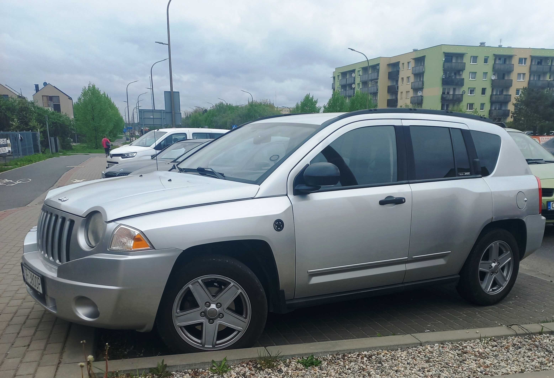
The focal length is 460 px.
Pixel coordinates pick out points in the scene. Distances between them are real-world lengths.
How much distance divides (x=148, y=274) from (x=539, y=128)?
62.2 meters

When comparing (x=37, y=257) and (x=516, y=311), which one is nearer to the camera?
(x=37, y=257)

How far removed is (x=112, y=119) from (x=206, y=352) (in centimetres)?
6084

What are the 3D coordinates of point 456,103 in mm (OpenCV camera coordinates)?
(30470, -14593, 78938)

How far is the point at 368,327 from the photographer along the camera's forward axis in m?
4.13

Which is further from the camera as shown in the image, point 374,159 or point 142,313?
point 374,159

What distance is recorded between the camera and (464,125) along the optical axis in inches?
182

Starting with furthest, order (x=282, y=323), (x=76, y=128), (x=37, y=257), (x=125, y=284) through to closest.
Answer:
(x=76, y=128), (x=282, y=323), (x=37, y=257), (x=125, y=284)

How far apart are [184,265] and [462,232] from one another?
8.47 feet

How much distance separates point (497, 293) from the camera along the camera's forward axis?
15.3 ft

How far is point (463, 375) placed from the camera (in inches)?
126

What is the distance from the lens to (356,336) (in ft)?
12.9

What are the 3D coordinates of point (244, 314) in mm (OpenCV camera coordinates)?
(-231, 901, 3348)

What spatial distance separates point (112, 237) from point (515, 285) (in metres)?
4.67

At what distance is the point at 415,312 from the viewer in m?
4.56

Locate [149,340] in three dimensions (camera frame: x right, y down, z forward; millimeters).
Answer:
(-1021, 1212, 3727)

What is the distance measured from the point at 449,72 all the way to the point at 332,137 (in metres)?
80.5

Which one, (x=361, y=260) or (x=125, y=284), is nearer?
(x=125, y=284)

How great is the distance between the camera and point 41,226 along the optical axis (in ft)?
12.1

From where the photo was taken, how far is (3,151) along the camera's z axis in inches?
950

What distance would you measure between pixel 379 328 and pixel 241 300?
145cm

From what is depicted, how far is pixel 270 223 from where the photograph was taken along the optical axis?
3.33m

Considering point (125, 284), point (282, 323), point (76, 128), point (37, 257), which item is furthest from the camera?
point (76, 128)
